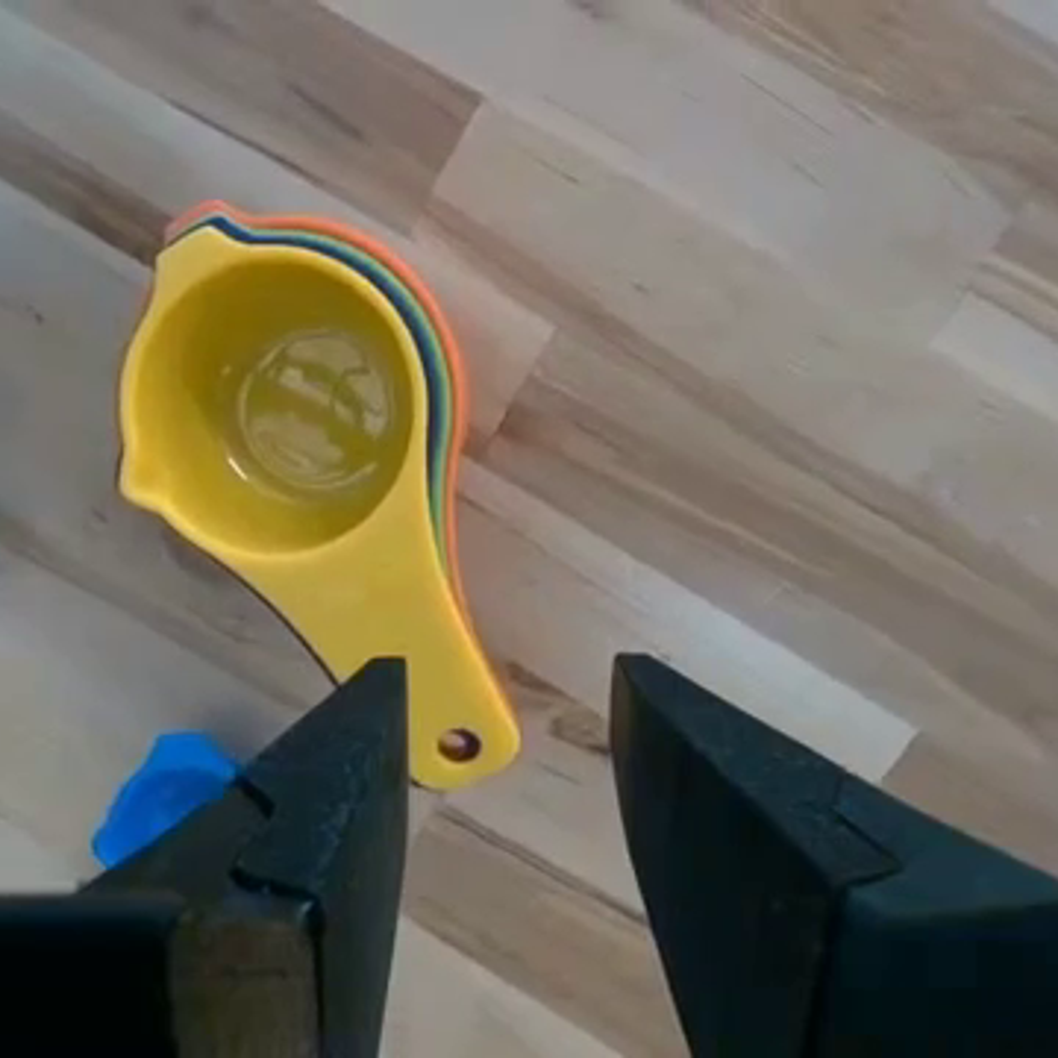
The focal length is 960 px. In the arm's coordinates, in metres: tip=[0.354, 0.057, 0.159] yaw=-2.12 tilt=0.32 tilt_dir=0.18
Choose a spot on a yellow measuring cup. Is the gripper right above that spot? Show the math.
Yellow measuring cup: pixel (271, 395)
Where the gripper would land: (595, 525)
Error right in the picture ≈ -0.085 m
Error up in the picture ≈ 0.036 m
Picture right, in the arm's axes = (cos(yaw), sin(yaw)) = (cos(-2.12), sin(-2.12)) = (-0.522, -0.853)
Picture up, in the arm's axes = (-sin(yaw), cos(yaw)) = (0.853, -0.522)
Move = error right * picture right + error up * picture up = -0.085 * (-0.522, -0.853) + 0.036 * (0.853, -0.522) = (0.075, 0.054) m
Goal = tip + move = (0.354, 0.057) + (0.075, 0.054) = (0.429, 0.111) m
Distance to move = sqrt(0.075^2 + 0.054^2) = 0.092 m
Lined up (within 0.02 m)? 0.092 >= 0.02, so no
